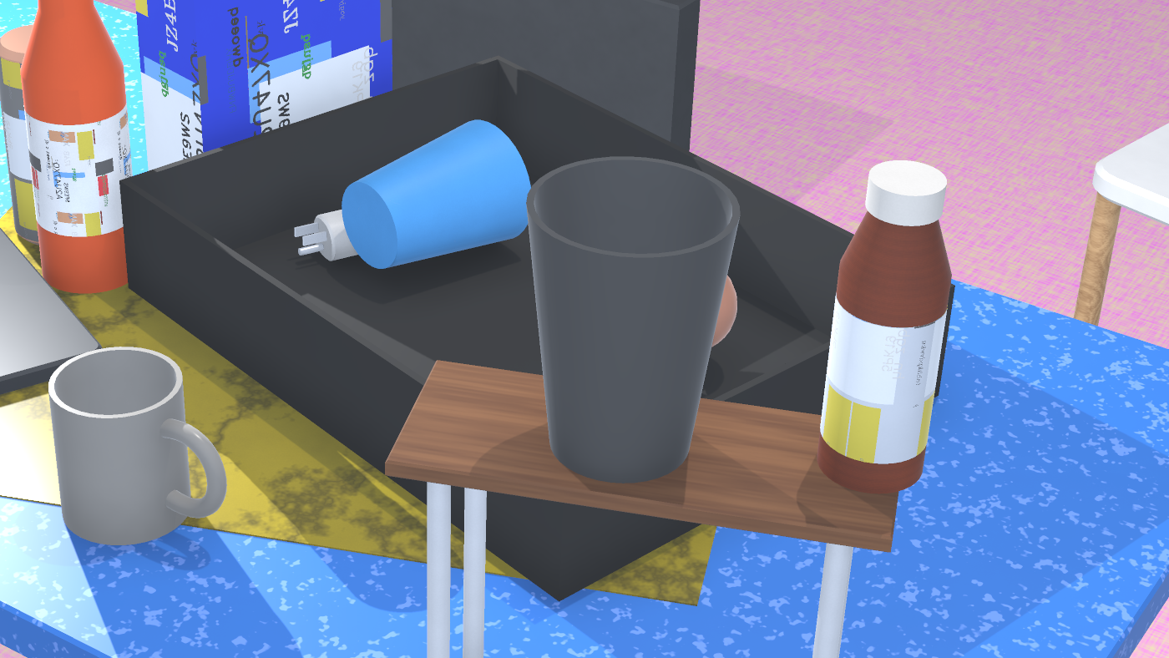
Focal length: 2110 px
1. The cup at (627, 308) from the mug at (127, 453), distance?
The estimated distance from the mug at (127, 453) to the cup at (627, 308) is 35.8 centimeters.
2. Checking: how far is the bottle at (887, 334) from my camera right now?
Looking through the camera, the bottle at (887, 334) is about 82.5 centimeters away.
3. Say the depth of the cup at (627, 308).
In this image, the depth of the cup at (627, 308) is roughly 80.9 centimeters.
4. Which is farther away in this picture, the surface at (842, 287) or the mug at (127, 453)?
Comparing how far the surface at (842, 287) and the mug at (127, 453) are from the camera, the farther is the mug at (127, 453).
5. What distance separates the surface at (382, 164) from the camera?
Judging by eye, the surface at (382, 164) is 140.9 centimeters from the camera.
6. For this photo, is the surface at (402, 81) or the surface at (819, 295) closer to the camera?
In the comparison between the surface at (402, 81) and the surface at (819, 295), the closer to the camera is the surface at (819, 295).
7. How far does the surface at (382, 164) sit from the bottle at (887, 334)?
distance from the bottle at (887, 334) to the surface at (382, 164) is roughly 64.6 centimeters
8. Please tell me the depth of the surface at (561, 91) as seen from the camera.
The depth of the surface at (561, 91) is 140.2 centimeters.
